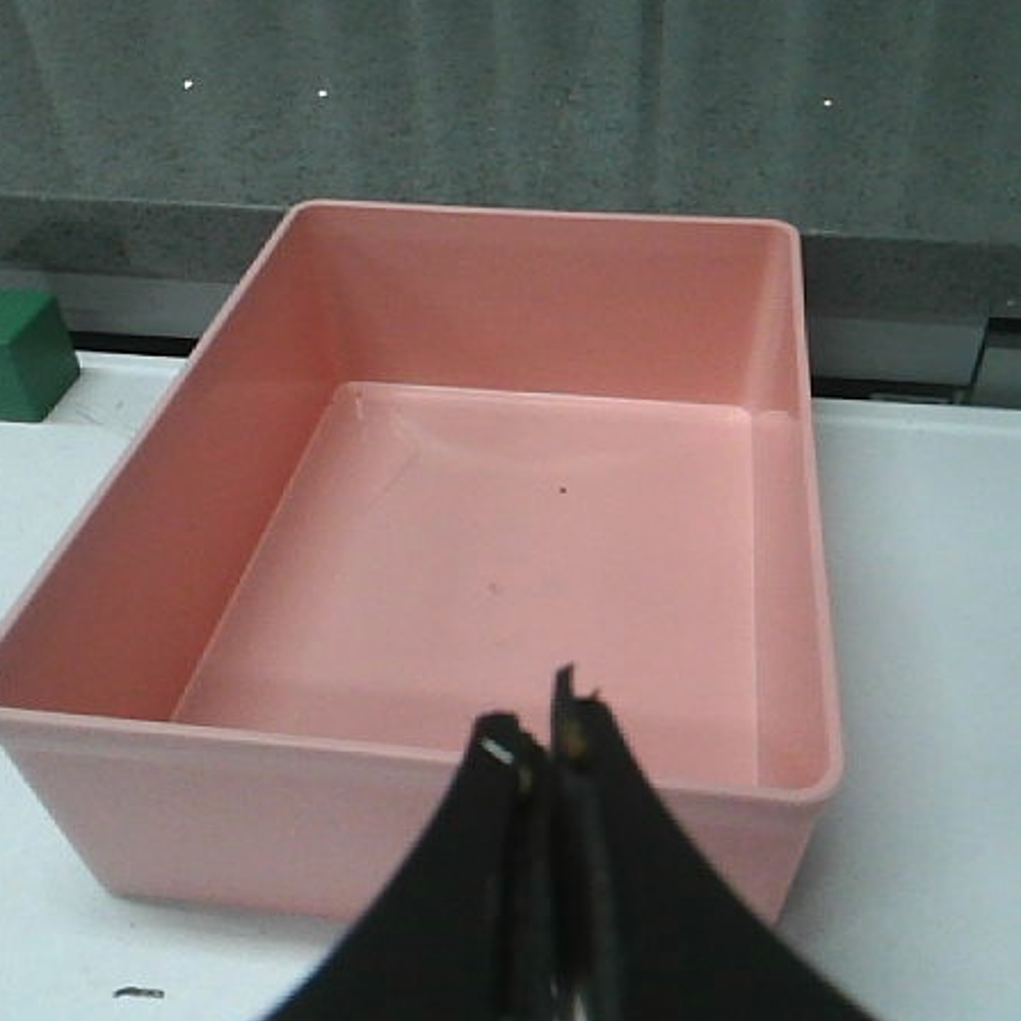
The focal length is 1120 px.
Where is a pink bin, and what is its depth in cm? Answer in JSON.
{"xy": [469, 451], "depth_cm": 55.3}
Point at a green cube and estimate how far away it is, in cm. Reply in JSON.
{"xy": [1, 355], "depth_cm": 55.9}
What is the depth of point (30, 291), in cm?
58.9
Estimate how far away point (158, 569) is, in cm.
41.5
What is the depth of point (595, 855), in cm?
8.4
